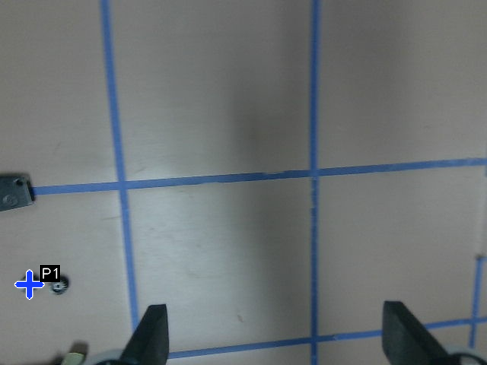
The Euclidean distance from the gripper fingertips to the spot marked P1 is 0.401 metres.
